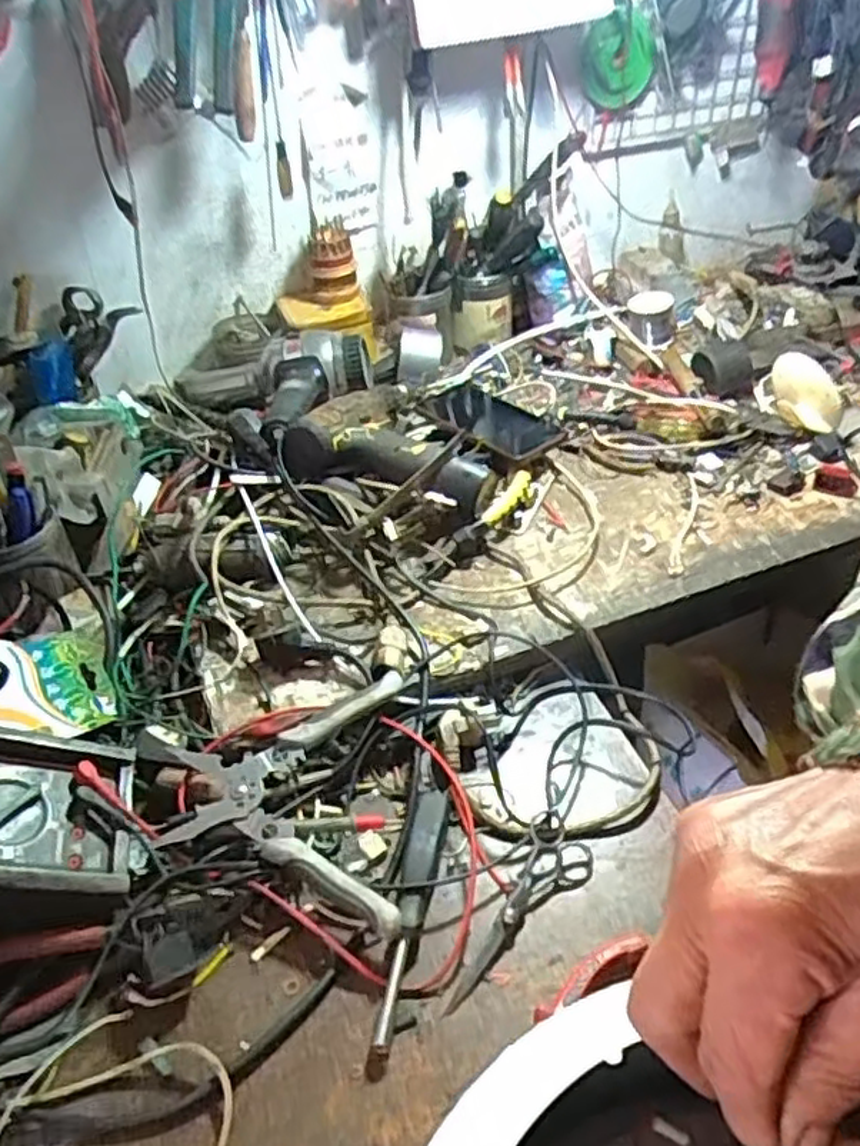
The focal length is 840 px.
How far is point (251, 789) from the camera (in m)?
0.536
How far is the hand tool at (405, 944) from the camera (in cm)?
50.4
